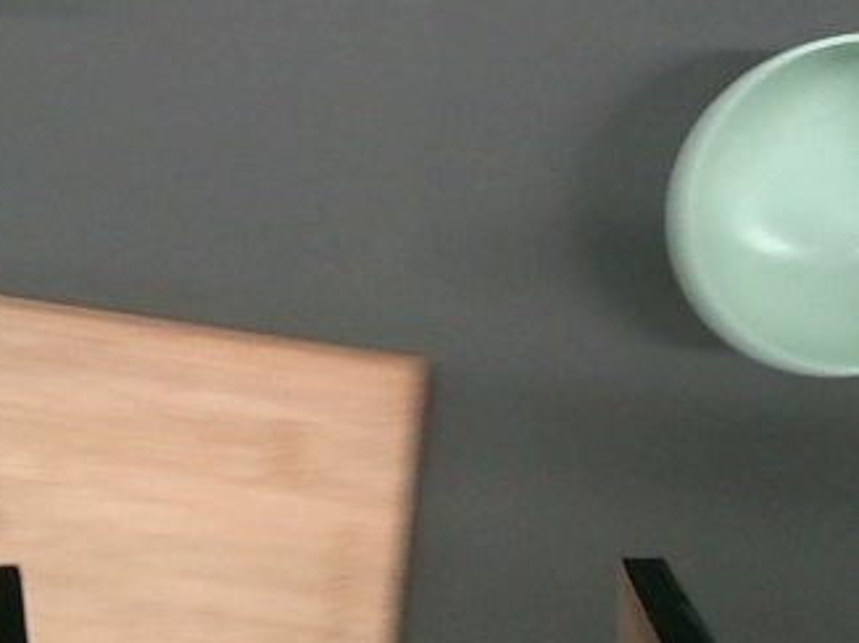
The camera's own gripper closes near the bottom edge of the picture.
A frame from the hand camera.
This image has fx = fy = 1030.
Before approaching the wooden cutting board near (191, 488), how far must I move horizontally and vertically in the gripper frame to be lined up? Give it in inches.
Left: 3.5in, down: 3.5in.
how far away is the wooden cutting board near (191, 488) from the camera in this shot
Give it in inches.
19.9in.
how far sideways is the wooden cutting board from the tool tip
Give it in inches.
Left: 3.5in.
